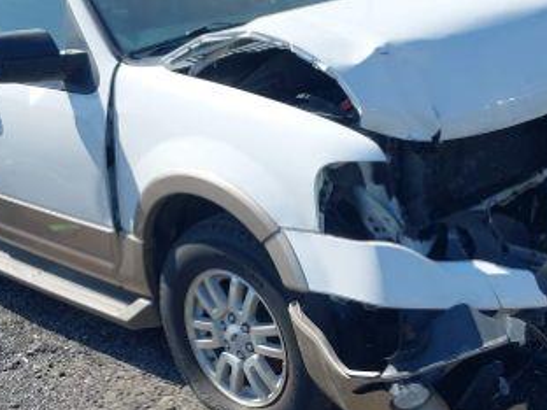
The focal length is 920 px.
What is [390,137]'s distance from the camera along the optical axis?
3193mm

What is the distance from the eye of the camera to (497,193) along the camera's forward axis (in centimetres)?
374

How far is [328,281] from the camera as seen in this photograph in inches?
122

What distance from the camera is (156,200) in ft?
12.2

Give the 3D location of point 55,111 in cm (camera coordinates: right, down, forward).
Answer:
(-98, -42, 415)

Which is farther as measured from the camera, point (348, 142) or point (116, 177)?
point (116, 177)

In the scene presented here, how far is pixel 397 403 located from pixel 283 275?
0.59 meters

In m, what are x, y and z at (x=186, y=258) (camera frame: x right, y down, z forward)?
(-0.35, 0.21, 3.69)

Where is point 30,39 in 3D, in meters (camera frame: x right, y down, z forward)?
(-0.98, -0.67, 3.74)

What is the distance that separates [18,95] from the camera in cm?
433

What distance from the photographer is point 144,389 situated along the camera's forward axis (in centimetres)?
420

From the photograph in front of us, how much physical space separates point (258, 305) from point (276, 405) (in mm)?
409

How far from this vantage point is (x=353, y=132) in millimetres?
3057

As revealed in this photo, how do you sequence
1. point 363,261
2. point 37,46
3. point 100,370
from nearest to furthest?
point 363,261
point 37,46
point 100,370

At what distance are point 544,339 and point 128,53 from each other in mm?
2050

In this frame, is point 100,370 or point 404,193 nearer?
point 404,193

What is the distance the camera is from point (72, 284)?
448 cm

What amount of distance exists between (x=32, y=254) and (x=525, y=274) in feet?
8.90

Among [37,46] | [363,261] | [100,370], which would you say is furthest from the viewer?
[100,370]

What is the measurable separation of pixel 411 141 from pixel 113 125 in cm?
134

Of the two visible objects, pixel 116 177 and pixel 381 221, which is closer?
pixel 381 221

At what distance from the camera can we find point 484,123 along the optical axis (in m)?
3.23

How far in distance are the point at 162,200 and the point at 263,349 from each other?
721mm
